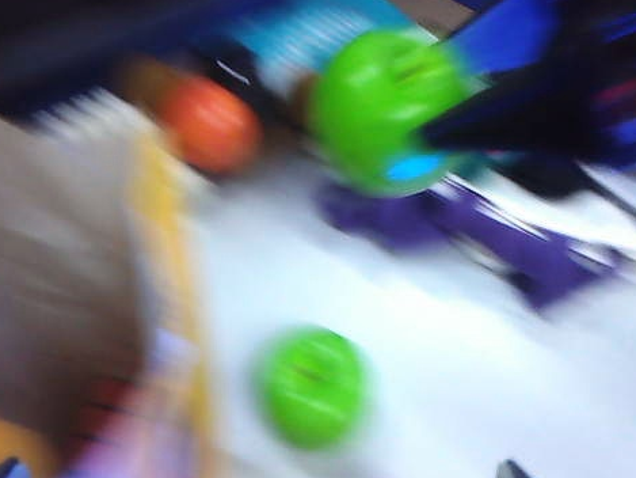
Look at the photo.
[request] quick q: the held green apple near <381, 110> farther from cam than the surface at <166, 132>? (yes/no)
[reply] No.
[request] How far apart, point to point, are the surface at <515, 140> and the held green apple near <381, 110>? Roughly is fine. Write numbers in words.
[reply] Fifty-nine millimetres.
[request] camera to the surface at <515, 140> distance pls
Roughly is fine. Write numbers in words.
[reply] Two hundred fifty-two millimetres.
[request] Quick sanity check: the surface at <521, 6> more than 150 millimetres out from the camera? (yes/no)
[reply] Yes.
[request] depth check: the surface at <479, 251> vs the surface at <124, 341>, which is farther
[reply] The surface at <479, 251>.
